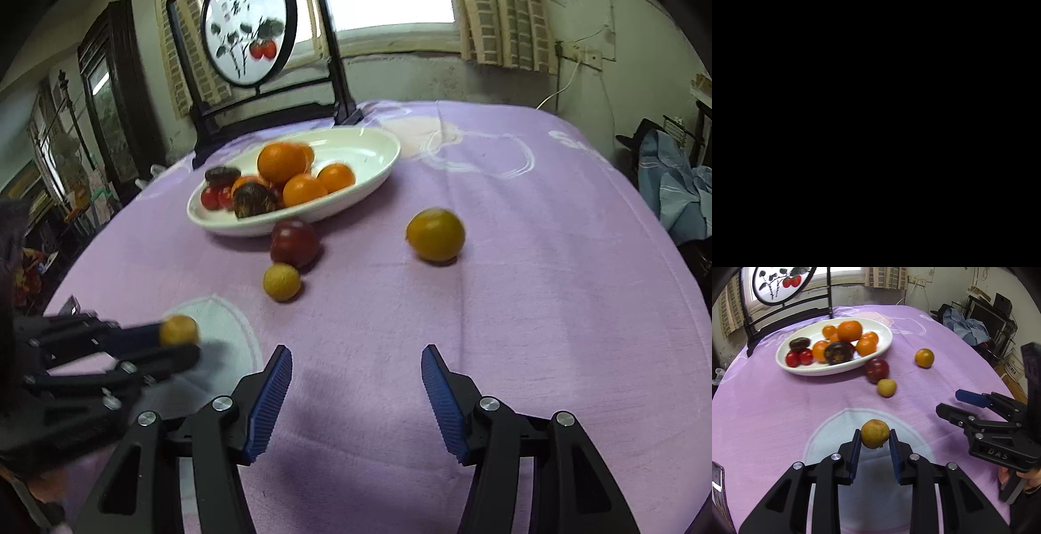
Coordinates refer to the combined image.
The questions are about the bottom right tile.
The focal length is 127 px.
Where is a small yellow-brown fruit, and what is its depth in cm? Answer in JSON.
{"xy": [875, 433], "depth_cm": 10.7}
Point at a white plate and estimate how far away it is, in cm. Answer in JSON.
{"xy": [889, 334], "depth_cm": 24.0}
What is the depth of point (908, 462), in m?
0.073
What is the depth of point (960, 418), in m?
0.108
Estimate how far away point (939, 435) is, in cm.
15.1
